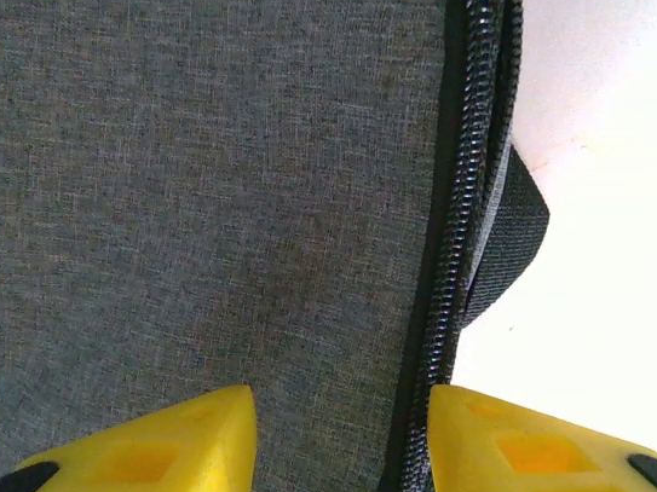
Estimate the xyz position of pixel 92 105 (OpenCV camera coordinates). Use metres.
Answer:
(-0.057, -0.034, 0.113)

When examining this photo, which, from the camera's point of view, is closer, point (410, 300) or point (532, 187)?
point (410, 300)

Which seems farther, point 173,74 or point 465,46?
point 173,74

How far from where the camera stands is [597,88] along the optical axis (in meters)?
0.14

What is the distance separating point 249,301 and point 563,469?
77 mm

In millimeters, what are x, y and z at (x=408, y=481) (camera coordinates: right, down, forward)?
(17, 49, 99)

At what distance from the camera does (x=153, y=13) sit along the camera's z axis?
105 mm

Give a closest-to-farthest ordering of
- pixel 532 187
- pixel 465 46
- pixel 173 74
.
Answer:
pixel 465 46 < pixel 173 74 < pixel 532 187

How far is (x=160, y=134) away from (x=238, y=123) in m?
0.02

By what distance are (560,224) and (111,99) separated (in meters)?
0.13

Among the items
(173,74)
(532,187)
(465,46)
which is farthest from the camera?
(532,187)

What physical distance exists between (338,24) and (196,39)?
0.03 m

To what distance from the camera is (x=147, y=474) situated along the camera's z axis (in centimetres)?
7.3

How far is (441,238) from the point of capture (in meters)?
0.10

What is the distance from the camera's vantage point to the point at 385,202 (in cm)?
10.5

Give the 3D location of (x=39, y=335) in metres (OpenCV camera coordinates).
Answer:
(-0.076, 0.024, 0.126)

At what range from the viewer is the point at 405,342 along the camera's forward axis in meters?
0.11

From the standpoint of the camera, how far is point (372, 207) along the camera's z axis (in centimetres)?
10.7

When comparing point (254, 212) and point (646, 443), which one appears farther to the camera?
point (646, 443)

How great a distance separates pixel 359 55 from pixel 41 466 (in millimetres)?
89

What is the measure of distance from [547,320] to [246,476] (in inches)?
4.49

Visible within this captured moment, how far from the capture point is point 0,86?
113 mm

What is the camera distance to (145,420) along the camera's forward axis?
78 millimetres
